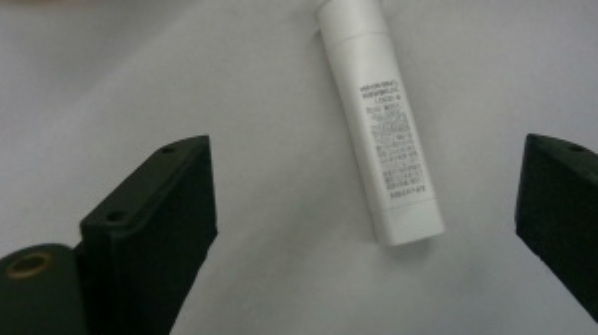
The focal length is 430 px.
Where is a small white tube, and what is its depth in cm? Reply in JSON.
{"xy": [379, 116], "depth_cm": 14.5}
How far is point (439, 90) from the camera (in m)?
0.176
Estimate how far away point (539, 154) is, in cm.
9.3
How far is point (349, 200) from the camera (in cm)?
16.1
